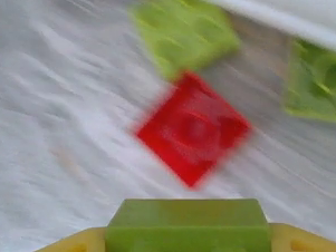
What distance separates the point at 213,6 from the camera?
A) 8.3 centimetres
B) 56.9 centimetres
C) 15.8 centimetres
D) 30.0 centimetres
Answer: C
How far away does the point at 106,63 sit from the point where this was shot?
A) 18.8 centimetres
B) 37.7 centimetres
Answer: A
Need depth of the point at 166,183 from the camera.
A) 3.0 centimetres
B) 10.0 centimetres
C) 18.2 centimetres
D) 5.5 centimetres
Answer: C
